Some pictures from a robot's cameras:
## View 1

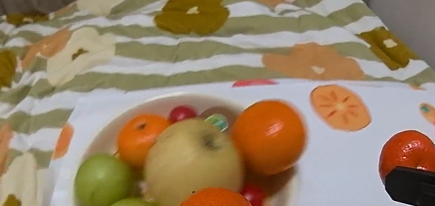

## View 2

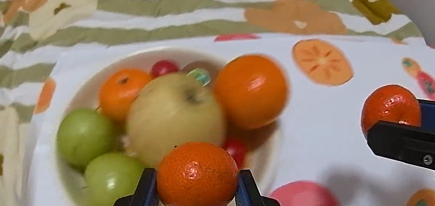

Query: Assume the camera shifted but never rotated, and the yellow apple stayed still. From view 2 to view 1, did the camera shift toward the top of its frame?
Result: Yes
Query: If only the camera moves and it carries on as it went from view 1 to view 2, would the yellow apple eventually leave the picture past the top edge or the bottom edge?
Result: The top edge
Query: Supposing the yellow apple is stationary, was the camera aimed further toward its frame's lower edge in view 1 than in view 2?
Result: No
